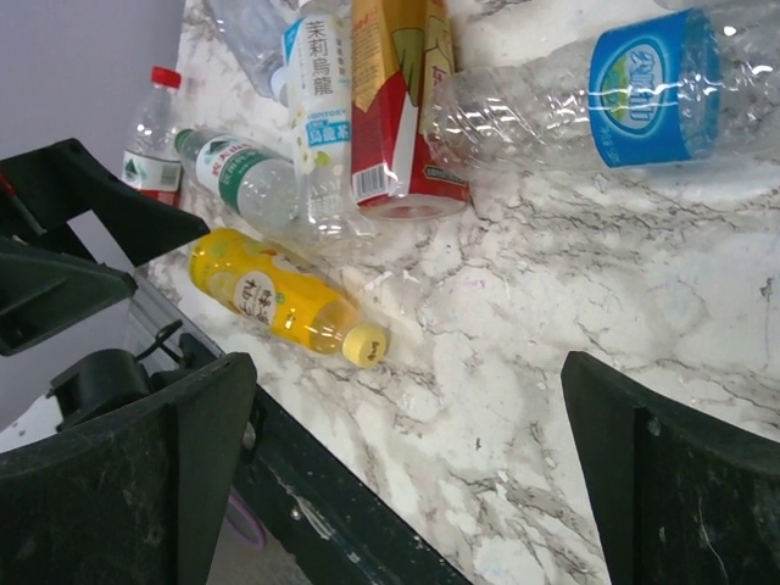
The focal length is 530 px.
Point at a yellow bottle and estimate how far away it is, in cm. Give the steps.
Pixel: (244, 273)
Opposite edges: (272, 332), (306, 269)
Apparent size = √((306 − 272)² + (332 − 269)²) = 72 px
True size ≈ 5.8 cm
Distance = focal length × true size / apparent size = 530 × 5.8 / 72 = 42.7 cm
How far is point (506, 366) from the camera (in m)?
0.338
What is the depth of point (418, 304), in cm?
38.8
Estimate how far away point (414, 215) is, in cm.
35.2
